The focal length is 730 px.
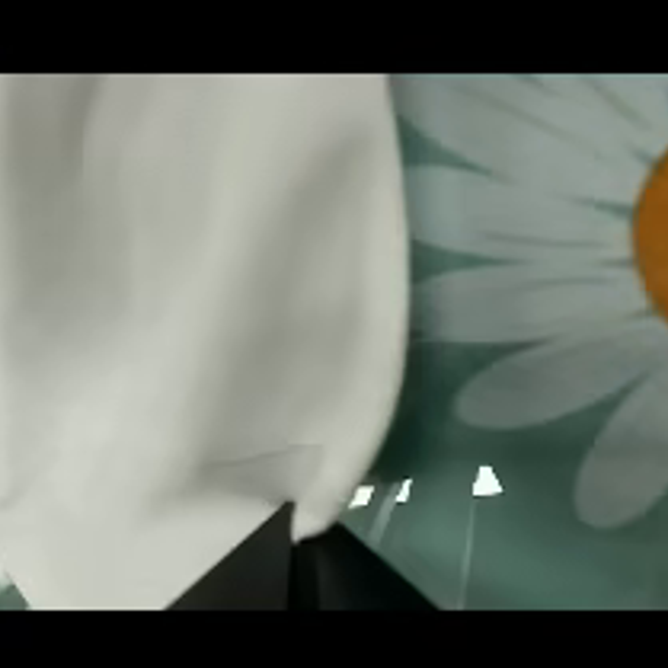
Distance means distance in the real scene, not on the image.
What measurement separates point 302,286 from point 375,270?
1.4 cm

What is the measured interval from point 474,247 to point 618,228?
21 mm

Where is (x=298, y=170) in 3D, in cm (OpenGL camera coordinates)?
(-0.6, 2.6, -12.0)

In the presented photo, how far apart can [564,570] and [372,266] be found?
69mm

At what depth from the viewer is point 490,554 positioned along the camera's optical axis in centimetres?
14.7

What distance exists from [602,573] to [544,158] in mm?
78

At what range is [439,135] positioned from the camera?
10.9cm

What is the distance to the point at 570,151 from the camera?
0.332 ft

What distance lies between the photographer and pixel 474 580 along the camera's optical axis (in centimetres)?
15.1

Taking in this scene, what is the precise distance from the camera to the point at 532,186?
10.6cm

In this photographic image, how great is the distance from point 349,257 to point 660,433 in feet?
0.184

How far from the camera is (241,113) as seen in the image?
12.2 centimetres

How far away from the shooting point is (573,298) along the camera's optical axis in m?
0.111

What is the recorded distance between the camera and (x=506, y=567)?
5.76 inches

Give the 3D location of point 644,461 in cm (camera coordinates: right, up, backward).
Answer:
(4.9, -2.1, -11.9)

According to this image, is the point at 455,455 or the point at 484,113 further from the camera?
the point at 455,455

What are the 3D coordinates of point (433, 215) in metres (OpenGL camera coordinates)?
(0.015, 0.018, -0.116)

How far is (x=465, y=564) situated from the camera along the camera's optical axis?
15.1 cm

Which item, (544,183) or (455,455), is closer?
(544,183)
